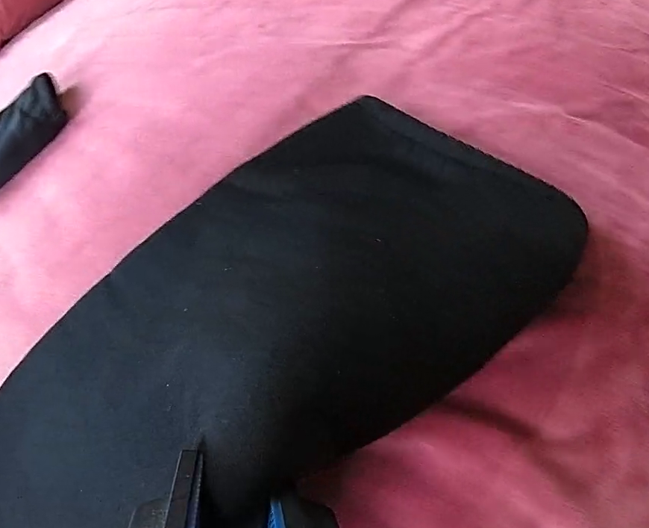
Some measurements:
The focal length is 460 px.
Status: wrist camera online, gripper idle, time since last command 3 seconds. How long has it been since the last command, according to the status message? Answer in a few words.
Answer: 3 seconds
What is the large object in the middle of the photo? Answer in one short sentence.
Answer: It is a piece of black fabric that looks like part of a garment.
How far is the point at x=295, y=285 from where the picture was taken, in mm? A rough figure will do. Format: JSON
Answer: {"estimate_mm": 149}
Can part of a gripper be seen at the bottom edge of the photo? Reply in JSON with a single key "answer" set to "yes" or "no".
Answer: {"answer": "yes"}
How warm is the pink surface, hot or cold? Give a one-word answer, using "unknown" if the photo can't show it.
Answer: Unknown
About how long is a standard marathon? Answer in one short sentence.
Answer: A standard marathon is about 42.2 kilometres long.
